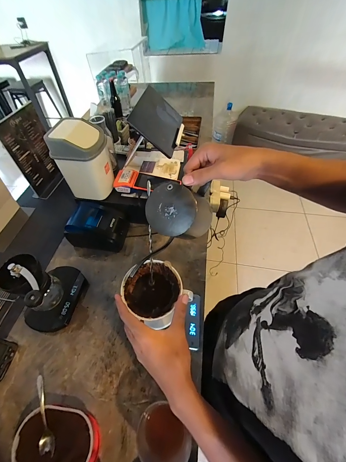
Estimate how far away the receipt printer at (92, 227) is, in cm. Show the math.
Edge pixels: (68, 219), (125, 237)
Real size across the line of sight ≈ 20.4 cm
Size in the image = sqrt((125 - 68)^2 + (237 - 219)^2) = 60 px
Focal length ≈ 210 px
Distance from the camera = focal length * real size / size in the image = 210 * 20.4 / 60 = 71.4 cm
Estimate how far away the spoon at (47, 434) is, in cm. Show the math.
Edge pixels: (41, 374), (44, 455)
Real size across the line of sight ≈ 16.1 cm
Size in the image = sqrt((44 - 41)^2 + (455 - 374)^2) = 81 px
Distance from the camera = focal length * real size / size in the image = 210 * 16.1 / 81 = 41.7 cm
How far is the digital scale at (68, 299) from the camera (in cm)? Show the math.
Edge pixels: (76, 268), (38, 331)
Real size across the line of sight ≈ 21.2 cm
Size in the image = sqrt((76 - 38)^2 + (331 - 268)^2) = 74 px
Distance from the camera = focal length * real size / size in the image = 210 * 21.2 / 74 = 60.2 cm
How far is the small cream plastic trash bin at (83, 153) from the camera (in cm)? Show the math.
Edge pixels: (61, 119), (108, 196)
Real size across the line of sight ≈ 28.4 cm
Size in the image = sqrt((108 - 61)^2 + (196 - 119)^2) = 90 px
Distance from the camera = focal length * real size / size in the image = 210 * 28.4 / 90 = 66.3 cm
